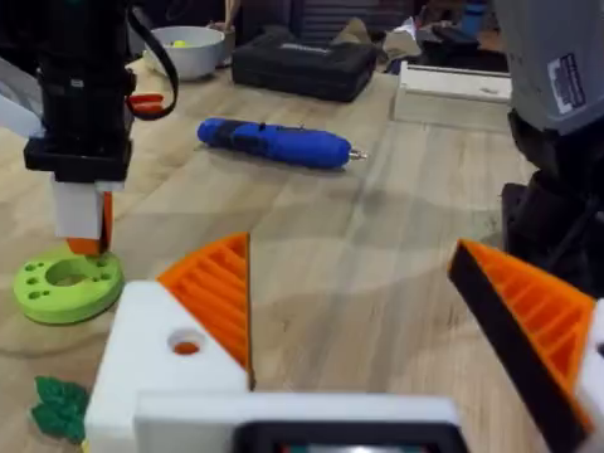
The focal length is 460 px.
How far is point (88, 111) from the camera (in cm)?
31.0
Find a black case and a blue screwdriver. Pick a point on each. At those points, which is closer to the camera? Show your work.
Black case: pixel (325, 73), depth ≈ 76.4 cm
Blue screwdriver: pixel (302, 146), depth ≈ 57.3 cm
Depths: 57.3 < 76.4
Closer: blue screwdriver
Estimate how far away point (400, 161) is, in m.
0.612
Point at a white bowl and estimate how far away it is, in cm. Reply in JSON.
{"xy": [196, 58], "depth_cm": 81.4}
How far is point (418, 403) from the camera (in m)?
0.103
